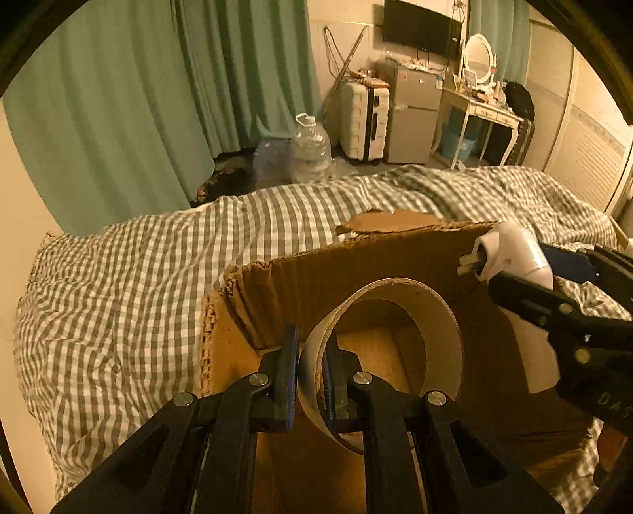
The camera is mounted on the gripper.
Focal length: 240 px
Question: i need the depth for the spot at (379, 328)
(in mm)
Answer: 263

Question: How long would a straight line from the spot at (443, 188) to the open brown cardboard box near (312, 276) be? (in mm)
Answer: 362

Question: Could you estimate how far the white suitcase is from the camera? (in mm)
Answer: 1373

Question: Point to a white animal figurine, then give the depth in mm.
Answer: Not in view

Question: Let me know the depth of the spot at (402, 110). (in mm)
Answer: 1340

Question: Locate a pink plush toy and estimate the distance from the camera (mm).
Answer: Not in frame

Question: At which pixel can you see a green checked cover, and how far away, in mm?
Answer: (118, 276), 305 mm

